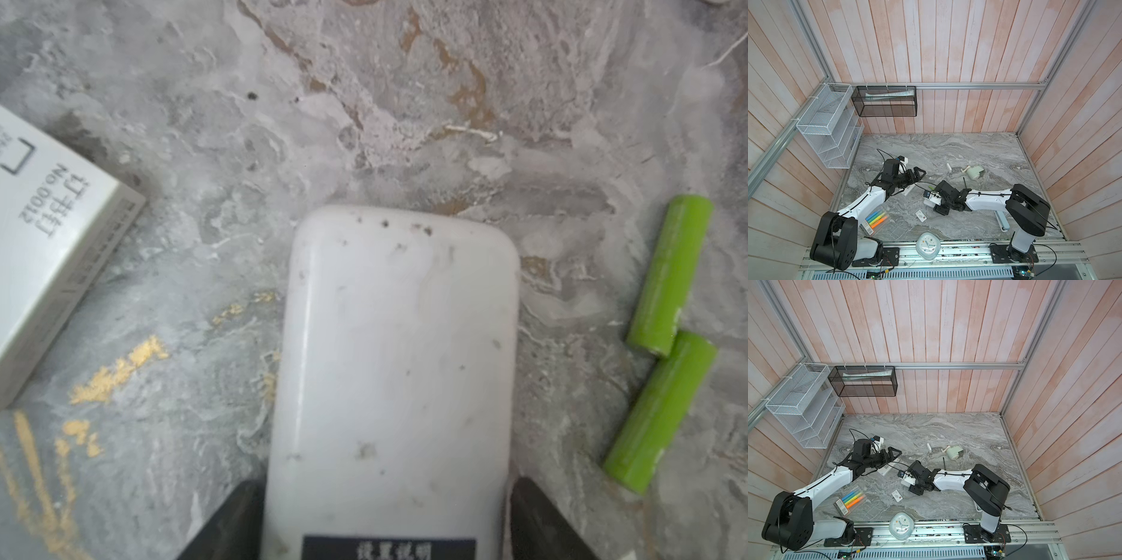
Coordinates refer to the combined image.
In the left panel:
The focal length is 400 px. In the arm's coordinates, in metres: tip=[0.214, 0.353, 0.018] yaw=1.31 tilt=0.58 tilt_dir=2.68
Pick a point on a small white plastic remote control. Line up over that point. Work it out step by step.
Small white plastic remote control: pixel (392, 357)
Where the gripper would land: (380, 502)
Offset right in the image ≈ 0.002 m
Offset up in the image ≈ 0.033 m
Image right, in the arm's axes = (cos(yaw), sin(yaw)) = (cos(1.31), sin(1.31)) = (0.258, 0.966)
Image up, in the arm's axes = (-sin(yaw), cos(yaw)) = (-0.966, 0.258)
Move = offset right × image right + offset up × image up = 0.002 × (0.258, 0.966) + 0.033 × (-0.966, 0.258) = (-0.031, 0.010) m
Goal = tip + move = (0.214, 0.353) + (-0.031, 0.010) = (0.183, 0.363) m
Length of the move = √((-0.031)² + 0.010²) = 0.033 m
Already lined up (within 0.02 m)? 0.033 ≥ 0.02, so no
